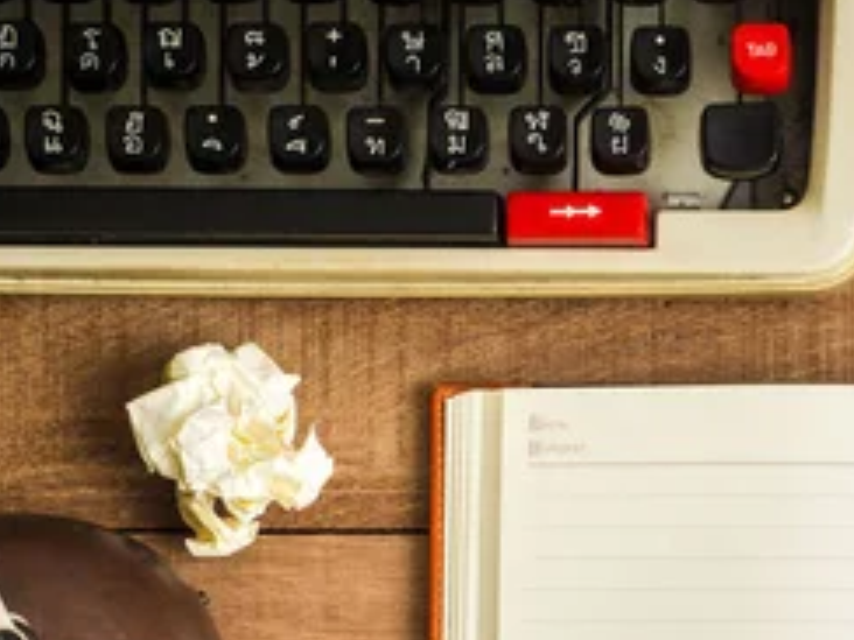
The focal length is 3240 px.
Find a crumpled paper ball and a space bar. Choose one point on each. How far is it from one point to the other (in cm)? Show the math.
Crumpled paper ball: at (229, 442), depth ≈ 76.2 cm
Space bar: at (201, 215), depth ≈ 75.3 cm
Difference in the image plane ≈ 5.2 cm
Depth difference = 76.2 - 75.3 = 0.9 cm
Total distance = sqrt(difference in the image plane^2 + depth difference^2) = sqrt(5.2^2 + 0.9^2) = 5.3 cm
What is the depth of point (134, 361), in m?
0.785
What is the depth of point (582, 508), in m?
0.776
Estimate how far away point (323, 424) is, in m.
0.787
